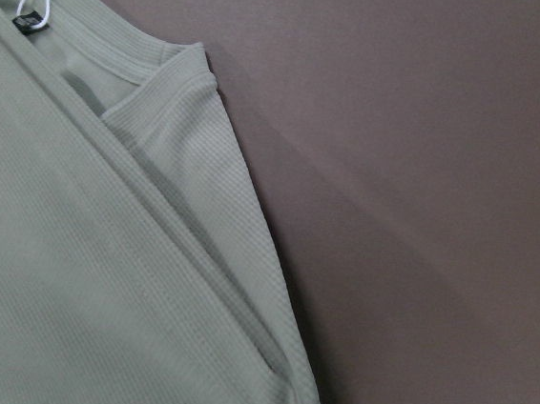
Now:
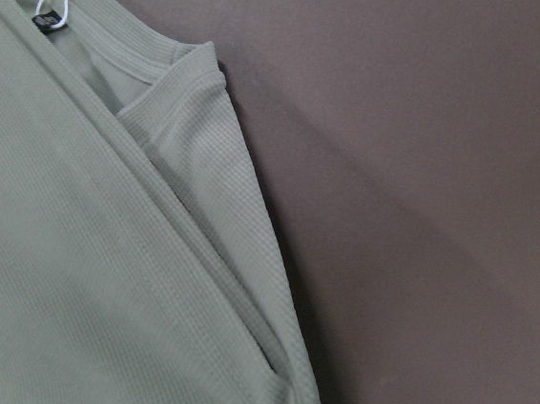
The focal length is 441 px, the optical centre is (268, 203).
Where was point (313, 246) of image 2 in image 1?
[377, 275]
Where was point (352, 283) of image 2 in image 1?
[421, 316]
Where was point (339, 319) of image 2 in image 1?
[407, 356]
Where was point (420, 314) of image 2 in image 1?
[498, 351]
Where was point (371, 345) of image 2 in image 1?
[444, 385]
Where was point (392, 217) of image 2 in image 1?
[464, 245]
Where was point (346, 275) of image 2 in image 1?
[415, 308]
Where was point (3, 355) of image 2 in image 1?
[34, 394]
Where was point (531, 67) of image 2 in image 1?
out of view
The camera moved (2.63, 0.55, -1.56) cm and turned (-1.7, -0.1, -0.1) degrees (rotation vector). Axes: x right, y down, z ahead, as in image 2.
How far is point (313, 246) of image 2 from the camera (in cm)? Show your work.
In image 1: (377, 275)
Lens distortion: small
Without the rotation = (377, 275) rotated by (1.7, 0.1, 0.1) degrees = (377, 262)
Disparity in x = 377 - 313 = 64 px
Pixels from centre = 377 - 268 = 109 px
Depth = (focal length * move right - pixels from centre * move ahead) / disparity = (441 * 2.63 - 109 * (-1.56)) / 64 = (1159.83 - (-170.04)) / 64 = 1329.87 / 64 = 20.8 cm
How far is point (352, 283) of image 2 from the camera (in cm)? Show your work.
In image 1: (421, 316)
Lens distortion: small
Without the rotation = (421, 316) rotated by (1.7, 0.1, 0.1) degrees = (421, 302)
Disparity in x = 421 - 352 = 69 px
Pixels from centre = 421 - 268 = 153 px
Depth = (focal length * move right - pixels from centre * move ahead) / disparity = (441 * 2.63 - 153 * (-1.56)) / 69 = (1159.83 - (-238.68)) / 69 = 1398.51 / 69 = 20.3 cm
